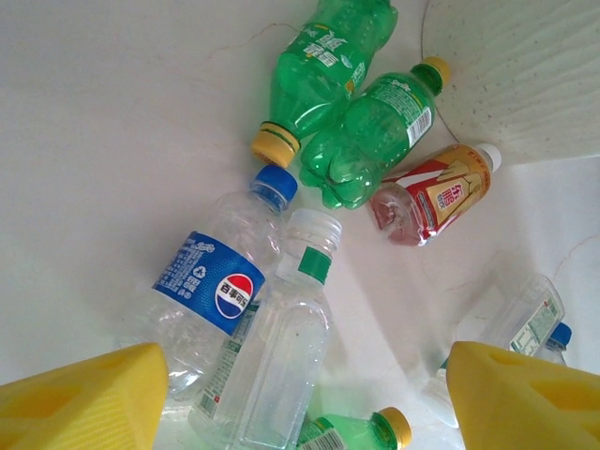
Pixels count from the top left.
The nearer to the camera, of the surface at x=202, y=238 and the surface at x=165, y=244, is the surface at x=202, y=238.
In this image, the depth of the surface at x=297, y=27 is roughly 29.8cm.
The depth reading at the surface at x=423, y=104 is 27.2cm.
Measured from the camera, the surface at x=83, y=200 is 22.9cm away.
